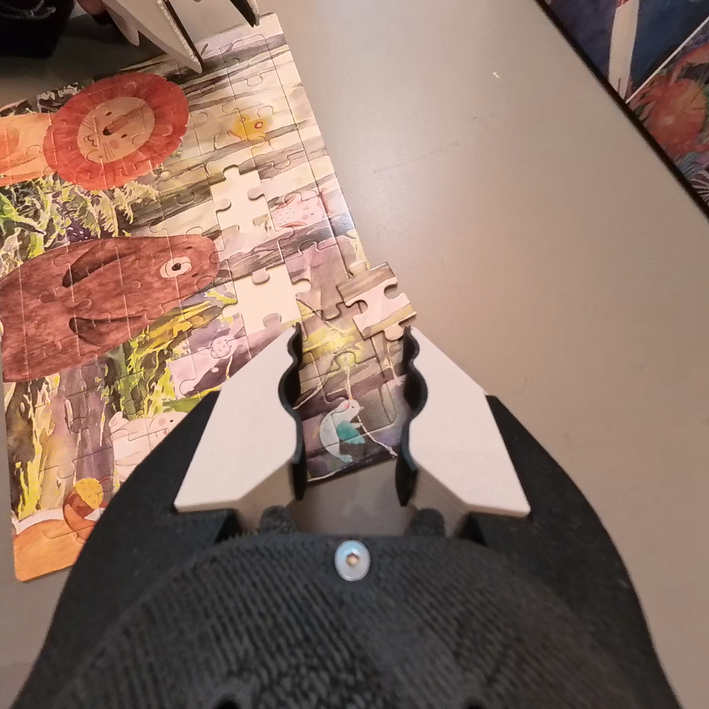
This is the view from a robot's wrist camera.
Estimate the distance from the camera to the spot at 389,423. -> roughly 5.8 inches
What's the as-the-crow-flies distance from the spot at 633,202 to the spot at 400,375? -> roughly 6.2 inches
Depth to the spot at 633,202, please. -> roughly 6.3 inches
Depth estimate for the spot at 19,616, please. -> roughly 5.6 inches
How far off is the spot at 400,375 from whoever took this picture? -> roughly 5.9 inches
